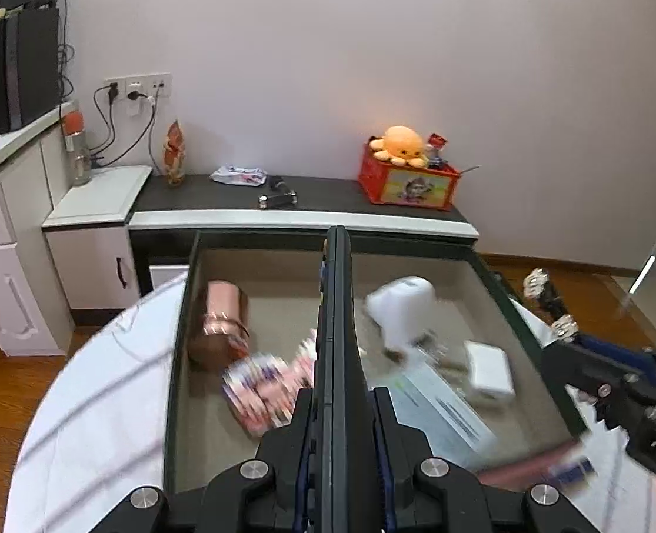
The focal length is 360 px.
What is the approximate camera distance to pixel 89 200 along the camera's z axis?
97.9 centimetres

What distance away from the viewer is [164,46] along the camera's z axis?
0.974 metres

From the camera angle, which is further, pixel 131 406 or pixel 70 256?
pixel 70 256

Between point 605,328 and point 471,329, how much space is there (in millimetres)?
1999

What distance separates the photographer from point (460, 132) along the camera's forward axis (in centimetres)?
139.4

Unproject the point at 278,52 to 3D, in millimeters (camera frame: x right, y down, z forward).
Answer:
(-172, -743, 1085)

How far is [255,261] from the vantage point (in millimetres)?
331

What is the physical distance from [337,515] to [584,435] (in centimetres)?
23.6

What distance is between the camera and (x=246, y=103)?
1.179 meters

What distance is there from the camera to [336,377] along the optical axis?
0.310 ft

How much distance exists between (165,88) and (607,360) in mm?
1346

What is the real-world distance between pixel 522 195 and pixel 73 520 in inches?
77.93

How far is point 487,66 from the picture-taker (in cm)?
122.1

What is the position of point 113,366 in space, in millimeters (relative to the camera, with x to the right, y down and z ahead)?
(-173, 75, 245)

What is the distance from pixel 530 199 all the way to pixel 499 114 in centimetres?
54.2

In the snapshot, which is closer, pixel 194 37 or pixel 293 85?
pixel 194 37

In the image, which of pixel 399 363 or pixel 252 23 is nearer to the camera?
pixel 399 363

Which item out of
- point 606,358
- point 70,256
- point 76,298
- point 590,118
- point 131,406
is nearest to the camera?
point 606,358

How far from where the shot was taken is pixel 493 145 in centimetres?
145.4

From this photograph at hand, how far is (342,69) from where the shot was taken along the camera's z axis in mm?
1168

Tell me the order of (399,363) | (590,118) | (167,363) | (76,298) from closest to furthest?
(167,363)
(399,363)
(76,298)
(590,118)

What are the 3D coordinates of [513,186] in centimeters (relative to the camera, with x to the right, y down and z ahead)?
(91.8, -41.9, 161.4)

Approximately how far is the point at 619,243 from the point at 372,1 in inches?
93.48
